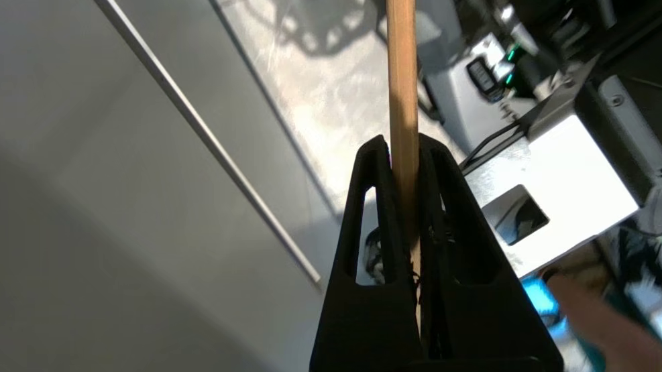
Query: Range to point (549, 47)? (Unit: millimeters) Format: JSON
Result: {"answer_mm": 745}
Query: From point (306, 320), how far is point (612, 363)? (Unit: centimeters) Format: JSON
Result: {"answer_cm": 96.8}
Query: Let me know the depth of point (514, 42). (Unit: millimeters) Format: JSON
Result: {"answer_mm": 750}
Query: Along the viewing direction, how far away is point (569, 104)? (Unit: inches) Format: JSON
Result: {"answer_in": 15.3}
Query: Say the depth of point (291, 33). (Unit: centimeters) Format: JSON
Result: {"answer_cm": 92.3}
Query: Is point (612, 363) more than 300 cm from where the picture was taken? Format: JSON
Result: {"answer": false}
